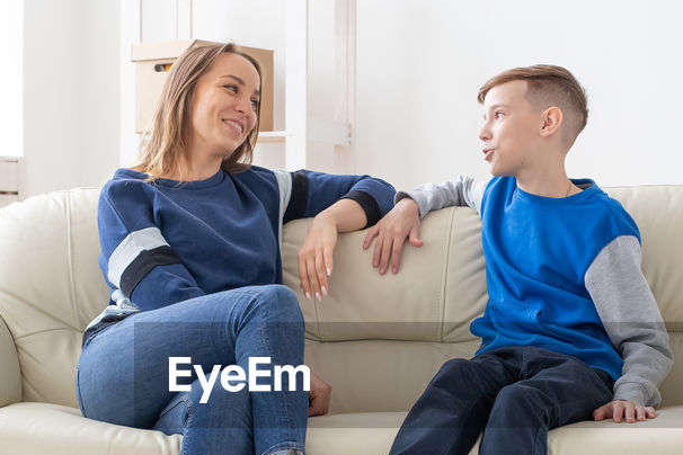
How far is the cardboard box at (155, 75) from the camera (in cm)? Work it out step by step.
Endpoints: (134, 88), (273, 84)
Real size ≈ 38.2 cm
Apparent size = sqrt((273 - 134)^2 + (88 - 84)^2) = 139 px
Focal length ≈ 1450 px
Distance = focal length * real size / apparent size = 1450 * 38.2 / 139 = 398.5 cm
